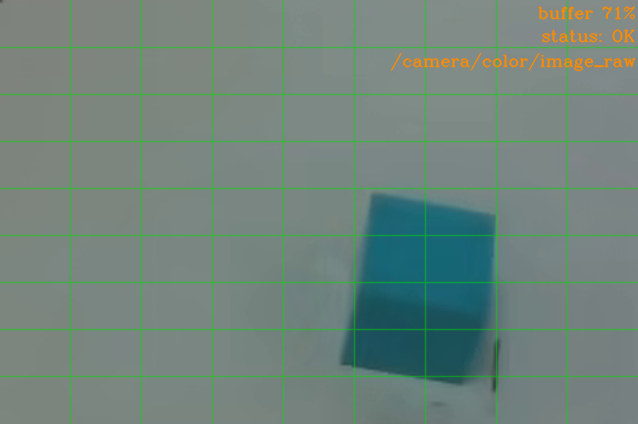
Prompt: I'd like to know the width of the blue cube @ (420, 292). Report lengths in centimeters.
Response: about 4.1 cm

